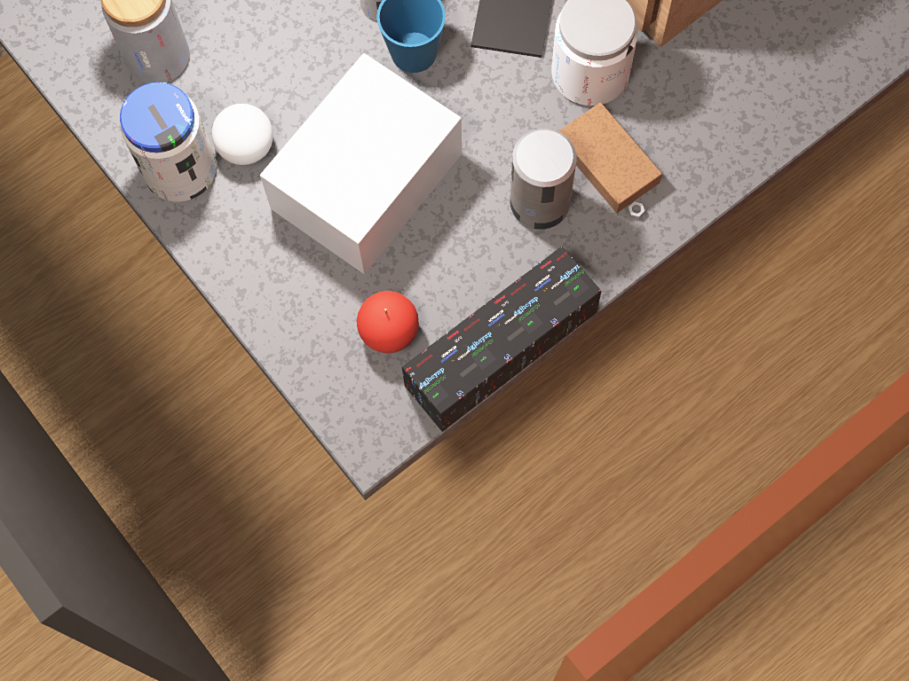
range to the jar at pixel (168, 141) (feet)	5.0
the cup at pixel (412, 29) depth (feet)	5.6
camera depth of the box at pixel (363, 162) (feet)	5.2
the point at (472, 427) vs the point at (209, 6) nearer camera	point at (209, 6)
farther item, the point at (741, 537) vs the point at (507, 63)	point at (507, 63)
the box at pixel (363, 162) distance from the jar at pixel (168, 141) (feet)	0.7
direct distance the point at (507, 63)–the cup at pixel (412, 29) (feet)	0.4
